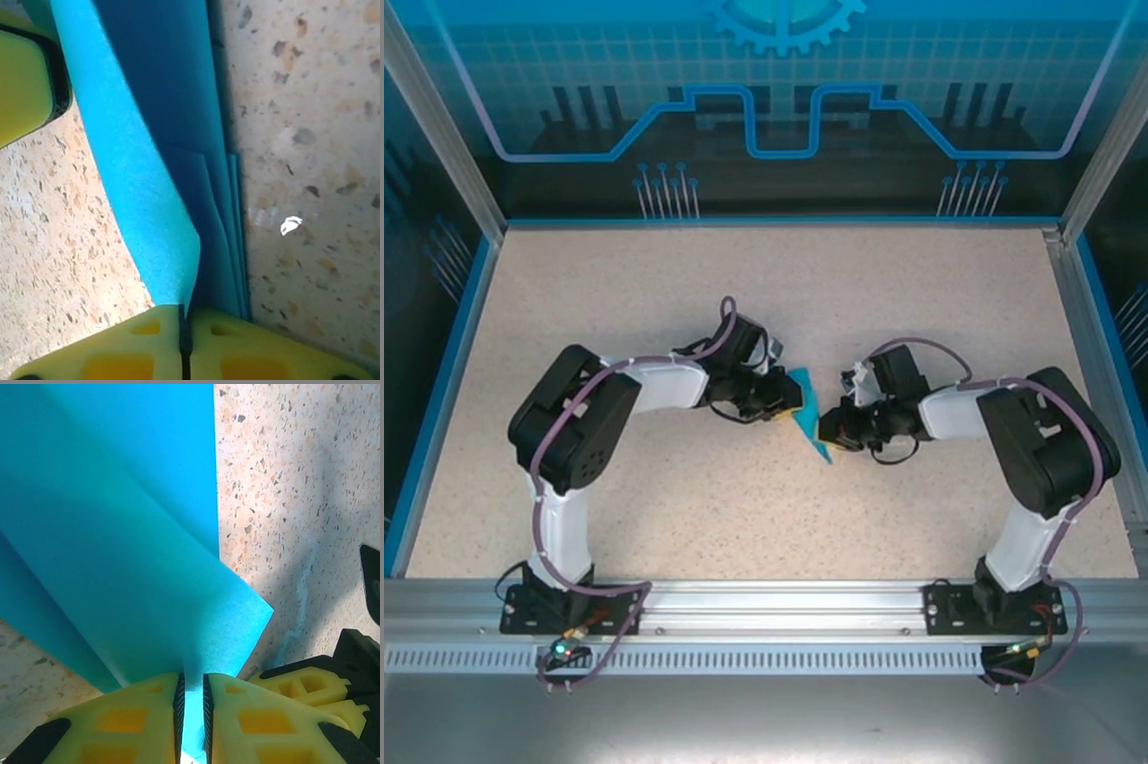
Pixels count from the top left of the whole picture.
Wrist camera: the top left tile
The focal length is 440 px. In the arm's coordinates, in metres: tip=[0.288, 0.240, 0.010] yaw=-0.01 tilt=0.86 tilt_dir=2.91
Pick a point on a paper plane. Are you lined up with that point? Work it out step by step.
Paper plane: at (144, 59)
Spot straight below the gripper: (201, 320)
Offset right in the image ≈ -0.006 m
Offset up in the image ≈ 0.056 m
Image right, in the arm's axes = (cos(yaw), sin(yaw)) = (cos(-0.01), sin(-0.01)) = (1.000, -0.010)
Image up, in the arm's axes = (-sin(yaw), cos(yaw)) = (0.010, 1.000)
Move = offset right · image right + offset up · image up = -0.006 · (1.000, -0.010) + 0.056 · (0.010, 1.000) = (-0.005, 0.056) m
New position = tip + move = (0.288, 0.240) + (-0.005, 0.056) = (0.283, 0.296) m
Length of the move = √((-0.005)² + 0.056²) = 0.056 m
Lined up (within 0.02 m)? 0.056 ≥ 0.02, so no
